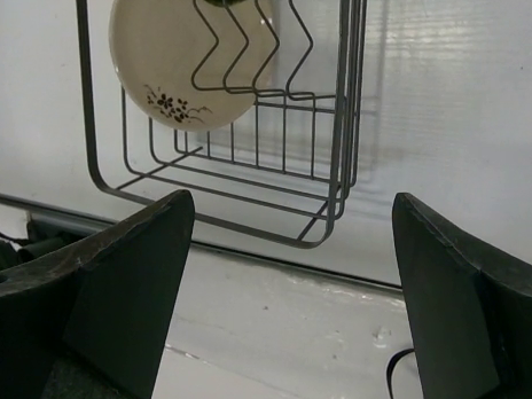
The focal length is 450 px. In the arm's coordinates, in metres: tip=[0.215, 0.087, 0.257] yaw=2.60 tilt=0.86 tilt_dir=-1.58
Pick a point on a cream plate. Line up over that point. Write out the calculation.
Cream plate: at (162, 38)
Spot straight below the gripper: (457, 125)
Error right in the image ~ -0.201 m
Error up in the image ~ 0.066 m
Image right, in the arm's axes = (cos(yaw), sin(yaw)) = (cos(2.60), sin(2.60)) = (-0.857, 0.516)
Image up, in the arm's axes = (-sin(yaw), cos(yaw)) = (-0.516, -0.857)
Move = error right * image right + error up * image up = -0.201 * (-0.857, 0.516) + 0.066 * (-0.516, -0.857) = (0.138, -0.160) m
Target = tip + move = (0.215, 0.087) + (0.138, -0.160) = (0.353, -0.073) m
Length of the move = sqrt(0.138**2 + (-0.160)**2) = 0.211 m
Lined up before moving (within 0.02 m)? 0.211 >= 0.02, so no
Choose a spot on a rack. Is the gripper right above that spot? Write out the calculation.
Rack: at (287, 158)
Spot straight below the gripper: (457, 125)
Error right in the image ~ -0.158 m
Error up in the image ~ -0.042 m
Image right, in the arm's axes = (cos(yaw), sin(yaw)) = (cos(2.60), sin(2.60)) = (-0.857, 0.516)
Image up, in the arm's axes = (-sin(yaw), cos(yaw)) = (-0.516, -0.857)
Move = error right * image right + error up * image up = -0.158 * (-0.857, 0.516) + (-0.042) * (-0.516, -0.857) = (0.157, -0.046) m
Target = tip + move = (0.215, 0.087) + (0.157, -0.046) = (0.372, 0.041) m
Length of the move = sqrt(0.157**2 + (-0.046)**2) = 0.164 m
Lined up (within 0.02 m)? 0.164 >= 0.02, so no
